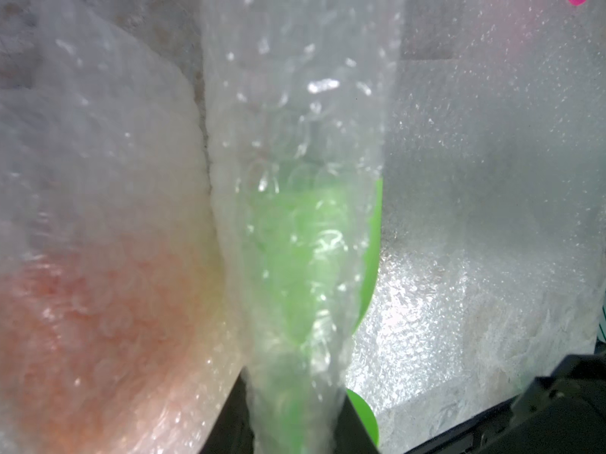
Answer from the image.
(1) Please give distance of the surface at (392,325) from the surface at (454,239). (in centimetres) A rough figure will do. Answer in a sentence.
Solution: distance from the surface at (392,325) to the surface at (454,239) is roughly 11 cm
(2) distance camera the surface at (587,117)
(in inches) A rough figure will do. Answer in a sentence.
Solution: The surface at (587,117) lies at roughly 14 in from the camera.
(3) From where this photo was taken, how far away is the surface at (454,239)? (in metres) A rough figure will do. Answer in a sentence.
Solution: From the lens, the surface at (454,239) is about 0.28 m away.
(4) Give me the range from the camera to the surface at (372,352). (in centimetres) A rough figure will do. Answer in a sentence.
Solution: From the viewpoint of this photo, the surface at (372,352) is 25 cm away.
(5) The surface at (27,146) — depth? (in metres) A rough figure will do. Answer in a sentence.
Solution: Measured from the camera, the surface at (27,146) is 0.12 m away.
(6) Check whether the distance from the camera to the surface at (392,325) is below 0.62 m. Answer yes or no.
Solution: yes
